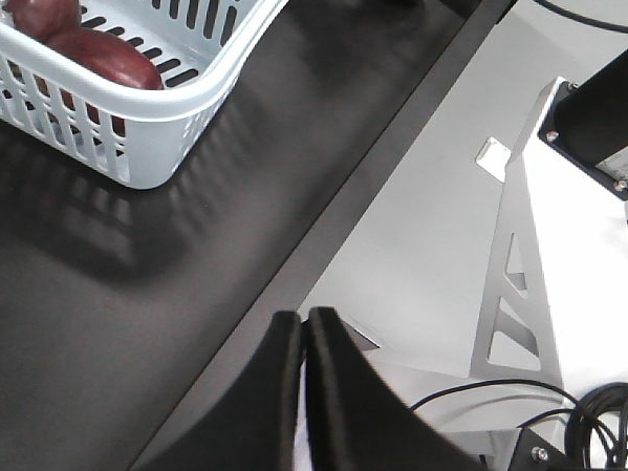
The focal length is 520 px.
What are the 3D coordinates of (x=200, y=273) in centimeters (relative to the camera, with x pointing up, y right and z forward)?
(-2.8, -8.4, 38.7)

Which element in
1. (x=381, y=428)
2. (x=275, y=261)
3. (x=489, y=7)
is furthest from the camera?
(x=489, y=7)

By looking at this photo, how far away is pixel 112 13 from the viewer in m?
0.441

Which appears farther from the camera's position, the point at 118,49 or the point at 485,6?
the point at 485,6

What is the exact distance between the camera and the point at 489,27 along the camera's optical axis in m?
0.492

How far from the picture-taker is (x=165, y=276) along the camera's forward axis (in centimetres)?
37.7

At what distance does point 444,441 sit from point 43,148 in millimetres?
396

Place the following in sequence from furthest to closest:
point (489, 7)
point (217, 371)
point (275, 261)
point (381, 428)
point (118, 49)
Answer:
1. point (489, 7)
2. point (275, 261)
3. point (118, 49)
4. point (217, 371)
5. point (381, 428)

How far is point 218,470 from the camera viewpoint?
0.203ft

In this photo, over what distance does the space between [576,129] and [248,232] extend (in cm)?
28.0

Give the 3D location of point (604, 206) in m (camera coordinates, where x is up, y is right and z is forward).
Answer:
(0.024, 0.237, 0.433)

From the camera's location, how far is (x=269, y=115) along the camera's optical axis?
0.464 m

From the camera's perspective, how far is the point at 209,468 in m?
0.062

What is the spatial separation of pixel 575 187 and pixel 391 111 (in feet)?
0.582

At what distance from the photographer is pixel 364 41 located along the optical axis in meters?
0.537

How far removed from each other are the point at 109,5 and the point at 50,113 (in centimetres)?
16.0

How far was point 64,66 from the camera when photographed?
253mm

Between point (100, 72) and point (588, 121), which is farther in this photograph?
point (588, 121)

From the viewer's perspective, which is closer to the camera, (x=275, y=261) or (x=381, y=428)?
(x=381, y=428)

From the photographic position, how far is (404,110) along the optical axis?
42.3 centimetres

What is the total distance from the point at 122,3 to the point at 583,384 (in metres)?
0.464

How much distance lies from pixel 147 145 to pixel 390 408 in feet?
0.935

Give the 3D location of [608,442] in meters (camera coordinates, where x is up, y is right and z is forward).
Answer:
(-0.139, 0.198, 0.363)
